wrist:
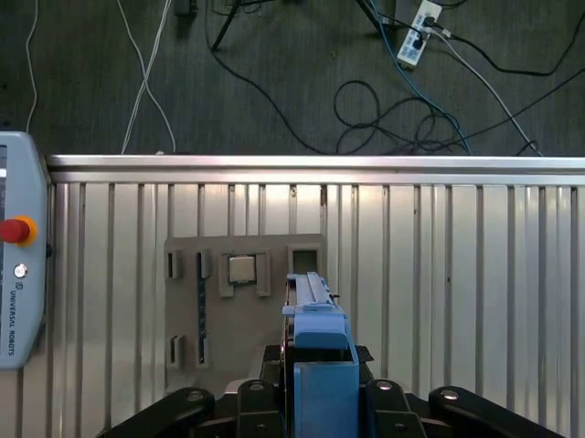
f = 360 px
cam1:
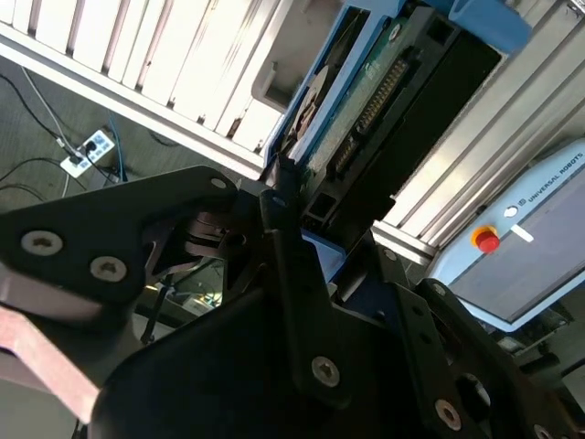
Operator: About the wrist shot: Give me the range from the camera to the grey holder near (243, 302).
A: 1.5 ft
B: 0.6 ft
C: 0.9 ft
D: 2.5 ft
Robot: A
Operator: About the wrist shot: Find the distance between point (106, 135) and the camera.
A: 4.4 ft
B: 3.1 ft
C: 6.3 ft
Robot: A
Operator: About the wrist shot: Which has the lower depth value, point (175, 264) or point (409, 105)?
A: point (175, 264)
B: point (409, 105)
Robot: A
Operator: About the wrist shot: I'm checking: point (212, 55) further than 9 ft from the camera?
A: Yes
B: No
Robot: B
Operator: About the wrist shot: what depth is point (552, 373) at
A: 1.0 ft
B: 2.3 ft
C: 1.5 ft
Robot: C
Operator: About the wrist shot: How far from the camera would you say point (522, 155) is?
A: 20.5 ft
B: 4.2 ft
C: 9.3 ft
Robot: B
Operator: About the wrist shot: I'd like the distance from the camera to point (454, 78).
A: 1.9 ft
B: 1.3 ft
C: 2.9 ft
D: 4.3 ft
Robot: D
